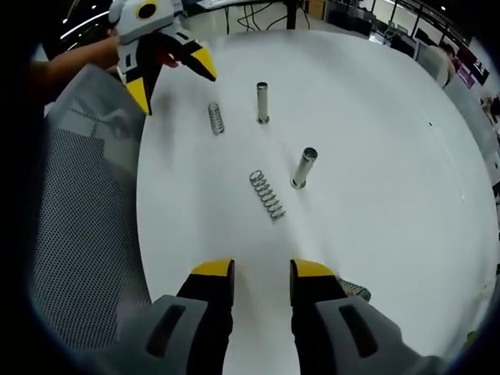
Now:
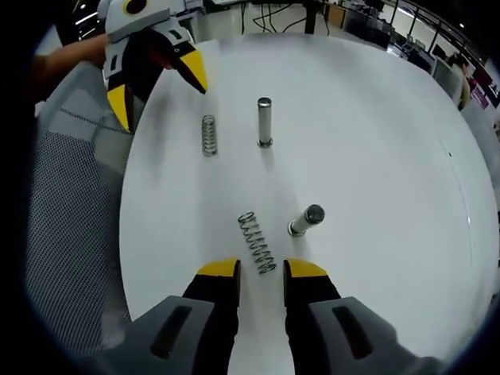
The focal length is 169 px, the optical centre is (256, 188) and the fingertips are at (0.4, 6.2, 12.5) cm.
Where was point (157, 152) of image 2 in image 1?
[169, 139]
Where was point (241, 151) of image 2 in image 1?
[243, 129]
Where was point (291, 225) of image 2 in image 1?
[293, 178]
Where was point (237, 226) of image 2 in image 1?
[248, 184]
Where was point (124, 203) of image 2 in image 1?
[140, 187]
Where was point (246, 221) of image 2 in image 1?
[256, 179]
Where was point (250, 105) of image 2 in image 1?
[247, 92]
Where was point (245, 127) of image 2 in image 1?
[245, 110]
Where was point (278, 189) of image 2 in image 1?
[278, 156]
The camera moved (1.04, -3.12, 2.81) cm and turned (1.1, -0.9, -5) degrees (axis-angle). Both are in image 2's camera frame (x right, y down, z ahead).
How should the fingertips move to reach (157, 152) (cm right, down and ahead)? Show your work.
In image 1: (169, 139)
Lens distortion: too large to triangulate
Depth ≈ 17.9 cm
Right of the camera ≈ -12.1 cm
Down from the camera ≈ -4.3 cm
Offset = (right, down, depth) - fingertips = (-12.1, -4.3, 17.9) - (0.4, 6.2, 12.5) = (-12.5, -10.5, 5.4) cm
Would closing now pinch that exact spot? no
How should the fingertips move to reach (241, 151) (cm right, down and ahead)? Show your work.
In image 1: (243, 129)
Lens distortion: too large to triangulate
Depth ≈ 17.2 cm
Right of the camera = (x - centre x) · depth / focal length = (241 - 256) · 17.2 / 169 = -1.5 cm
Down from the camera = (y - centre y) · depth / focal length = (151 - 188) · 17.2 / 169 = -3.8 cm
Offset = (right, down, depth) - fingertips = (-1.5, -3.8, 17.2) - (0.4, 6.2, 12.5) = (-1.9, -10.0, 4.7) cm
Would closing now pinch that exact spot? no
